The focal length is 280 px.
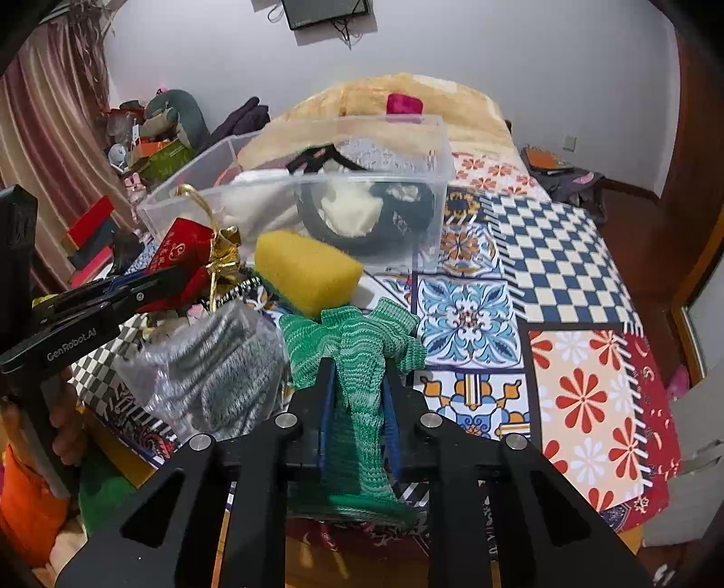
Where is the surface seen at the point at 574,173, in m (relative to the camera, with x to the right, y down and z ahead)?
(0.988, -0.564, 0.859)

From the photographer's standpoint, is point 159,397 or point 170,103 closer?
point 159,397

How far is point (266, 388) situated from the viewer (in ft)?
0.386

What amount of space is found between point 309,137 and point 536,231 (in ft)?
0.827

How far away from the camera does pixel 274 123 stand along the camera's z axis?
26.89 inches

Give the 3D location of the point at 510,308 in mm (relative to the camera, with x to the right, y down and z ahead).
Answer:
(100, 5, 160)

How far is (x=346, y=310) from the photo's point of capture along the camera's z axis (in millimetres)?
140

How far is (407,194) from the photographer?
0.143 meters

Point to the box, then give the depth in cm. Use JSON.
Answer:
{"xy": [435, 213], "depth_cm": 15.0}

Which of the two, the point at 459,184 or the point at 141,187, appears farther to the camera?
the point at 141,187

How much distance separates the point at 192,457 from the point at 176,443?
10.1cm

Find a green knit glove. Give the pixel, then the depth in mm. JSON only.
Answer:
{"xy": [358, 358], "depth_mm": 111}

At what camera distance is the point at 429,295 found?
0.173 meters

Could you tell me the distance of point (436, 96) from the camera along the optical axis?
526 mm

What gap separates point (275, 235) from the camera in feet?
0.554

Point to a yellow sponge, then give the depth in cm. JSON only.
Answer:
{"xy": [308, 269], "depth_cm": 14.8}

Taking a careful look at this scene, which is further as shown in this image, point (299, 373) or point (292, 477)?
point (299, 373)

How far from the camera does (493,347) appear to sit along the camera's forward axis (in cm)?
14.5

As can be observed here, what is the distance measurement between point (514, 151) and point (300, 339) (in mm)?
617

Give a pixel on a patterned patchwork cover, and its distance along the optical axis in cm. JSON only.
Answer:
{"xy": [543, 253], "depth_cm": 18.6}

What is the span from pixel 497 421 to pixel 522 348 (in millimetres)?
48
